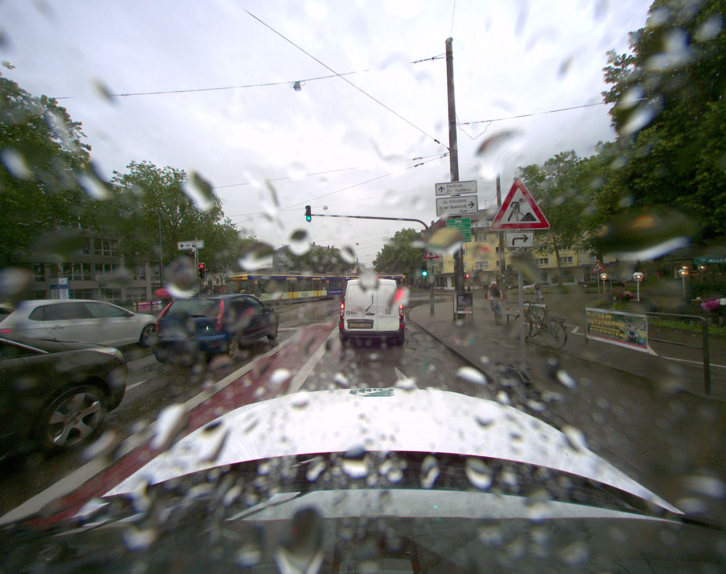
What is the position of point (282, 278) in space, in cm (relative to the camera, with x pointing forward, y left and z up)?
(2720, 857, 70)

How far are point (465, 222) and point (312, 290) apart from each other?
74.4 feet

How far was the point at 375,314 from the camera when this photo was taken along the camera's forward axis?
6.92 metres

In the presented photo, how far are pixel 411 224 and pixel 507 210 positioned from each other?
8.27m

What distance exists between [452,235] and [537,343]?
19.8 ft

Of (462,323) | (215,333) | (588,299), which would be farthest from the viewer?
(588,299)

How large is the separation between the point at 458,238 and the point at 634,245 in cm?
1250

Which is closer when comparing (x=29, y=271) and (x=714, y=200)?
(x=714, y=200)

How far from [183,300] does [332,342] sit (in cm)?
334

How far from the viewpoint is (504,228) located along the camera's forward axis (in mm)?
3827

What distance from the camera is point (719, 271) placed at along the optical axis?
19.5m

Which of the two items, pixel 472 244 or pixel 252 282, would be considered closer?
pixel 472 244

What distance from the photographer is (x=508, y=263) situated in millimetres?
53654

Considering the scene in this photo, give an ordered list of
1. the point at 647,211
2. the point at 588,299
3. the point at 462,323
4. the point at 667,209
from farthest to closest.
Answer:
1. the point at 588,299
2. the point at 647,211
3. the point at 667,209
4. the point at 462,323

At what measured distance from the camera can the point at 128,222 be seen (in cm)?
3863

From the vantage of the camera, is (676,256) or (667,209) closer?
(667,209)

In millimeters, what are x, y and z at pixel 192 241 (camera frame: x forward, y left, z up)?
(14909, 9619, 2391)

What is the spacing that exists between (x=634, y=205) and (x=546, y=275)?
155 ft

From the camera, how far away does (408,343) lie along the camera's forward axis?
6.83m

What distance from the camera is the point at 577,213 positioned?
29.5 meters

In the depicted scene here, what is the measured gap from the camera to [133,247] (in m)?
33.9

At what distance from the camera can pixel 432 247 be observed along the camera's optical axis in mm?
14798

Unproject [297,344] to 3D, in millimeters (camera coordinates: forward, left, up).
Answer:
(7517, 1969, -1599)
